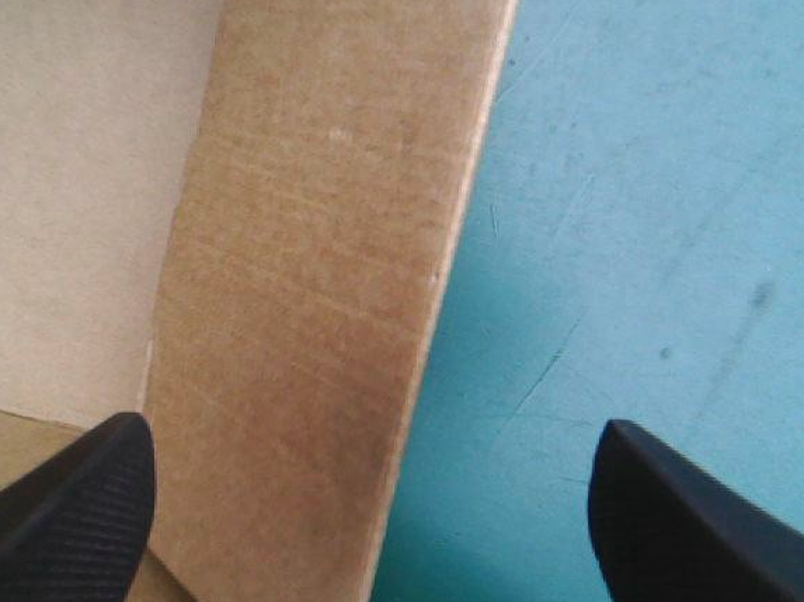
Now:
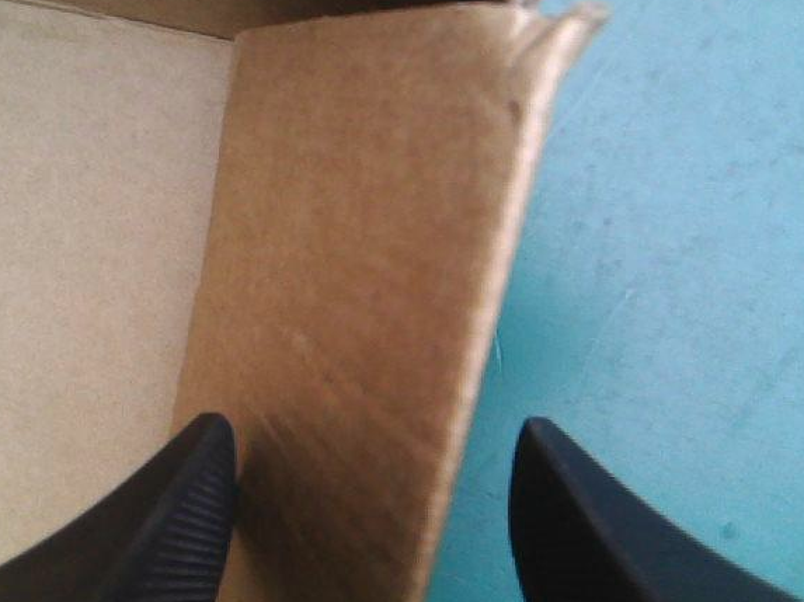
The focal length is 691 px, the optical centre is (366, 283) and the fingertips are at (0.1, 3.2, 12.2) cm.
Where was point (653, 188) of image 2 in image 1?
[605, 101]
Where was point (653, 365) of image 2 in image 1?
[608, 230]
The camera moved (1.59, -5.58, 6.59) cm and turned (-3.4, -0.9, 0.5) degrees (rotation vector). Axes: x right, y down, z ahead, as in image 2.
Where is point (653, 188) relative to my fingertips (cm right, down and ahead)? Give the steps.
Match in image 1: (605, 101)
Lens distortion: small
Without the rotation = (605, 101) rotated by (3.4, 0.9, -0.5) degrees = (620, 53)
Parallax in y = 53 - 188 = -135 px
Pixels from centre = 53 - 283 = -230 px
Depth = (focal length · move down - pixels from centre · move ahead) / parallax = (691 · (-5.58) - (-230) · 6.59) / (-135) = (-3855.78 - (-1515.7)) / (-135) = -2340.08 / (-135) = 17.3 cm
Right of the camera = (x - centre x) · depth / focal length = (653 - 366) · 17.3 / 691 = 7.2 cm
Down from the camera = (y - centre y) · depth / focal length = (188 - 283) · 17.3 / 691 = -2.4 cm
From the fingertips = (right, down, depth) - fingertips = (7.2, -2.4, 17.3) - (0.1, 3.2, 12.2) = (7.1, -5.6, 5.1) cm
Would the fingertips close on that exact spot? no
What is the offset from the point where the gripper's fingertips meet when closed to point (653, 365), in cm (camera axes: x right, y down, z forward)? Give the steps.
Match in image 1: (608, 230)
Lens distortion: small
Without the rotation = (608, 230) rotated by (3.4, 0.9, -0.5) degrees = (621, 186)
Parallax in y = 186 - 365 = -179 px
Pixels from centre = 186 - 283 = -97 px
Depth = (focal length · move down - pixels from centre · move ahead) / parallax = (691 · (-5.58) - (-97) · 6.59) / (-179) = (-3855.78 - (-639.23)) / (-179) = -3216.55 / (-179) = 18.0 cm
Right of the camera = (x - centre x) · depth / focal length = (653 - 366) · 18.0 / 691 = 7.5 cm
Down from the camera = (y - centre y) · depth / focal length = (365 - 283) · 18.0 / 691 = 2.1 cm
From the fingertips = (right, down, depth) - fingertips = (7.5, 2.1, 18.0) - (0.1, 3.2, 12.2) = (7.4, -1.1, 5.8) cm
Would the fingertips close on that exact spot? no
